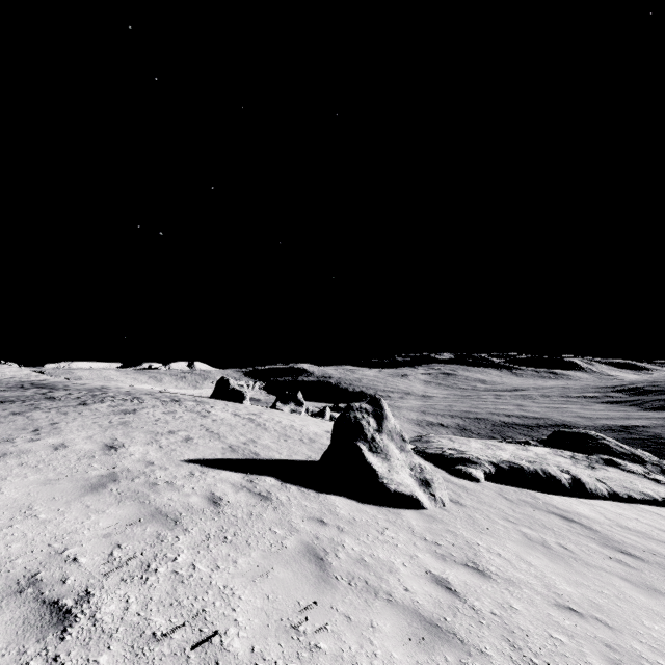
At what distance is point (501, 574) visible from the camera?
586 cm

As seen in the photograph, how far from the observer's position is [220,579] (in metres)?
4.12

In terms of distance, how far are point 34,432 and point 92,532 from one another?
236 inches

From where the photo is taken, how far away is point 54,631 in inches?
116

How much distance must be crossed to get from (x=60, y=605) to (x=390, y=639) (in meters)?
3.42

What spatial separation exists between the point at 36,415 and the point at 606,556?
16741mm

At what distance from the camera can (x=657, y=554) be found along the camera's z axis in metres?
9.00

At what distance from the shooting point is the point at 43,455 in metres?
6.87

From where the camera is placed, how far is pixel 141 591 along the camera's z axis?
3.63 meters

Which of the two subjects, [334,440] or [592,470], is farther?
[592,470]

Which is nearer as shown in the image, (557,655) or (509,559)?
(557,655)

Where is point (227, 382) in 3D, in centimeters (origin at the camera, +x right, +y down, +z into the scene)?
(-900, 430, 2836)

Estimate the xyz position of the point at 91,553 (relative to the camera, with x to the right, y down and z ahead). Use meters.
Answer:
(-2.95, 2.71, 4.08)

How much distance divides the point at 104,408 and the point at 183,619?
1266 cm

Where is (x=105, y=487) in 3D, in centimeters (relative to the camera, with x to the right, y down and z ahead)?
(-405, 277, 593)

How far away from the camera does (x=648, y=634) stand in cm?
502

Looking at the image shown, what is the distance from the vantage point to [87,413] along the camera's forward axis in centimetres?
1202

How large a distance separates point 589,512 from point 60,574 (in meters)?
15.5

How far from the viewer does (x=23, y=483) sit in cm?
550

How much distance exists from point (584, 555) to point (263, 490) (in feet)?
25.0

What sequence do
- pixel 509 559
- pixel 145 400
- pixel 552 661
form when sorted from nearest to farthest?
pixel 552 661 < pixel 509 559 < pixel 145 400

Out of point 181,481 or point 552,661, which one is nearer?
point 552,661

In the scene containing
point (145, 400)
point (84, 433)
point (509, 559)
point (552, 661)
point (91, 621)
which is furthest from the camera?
point (145, 400)
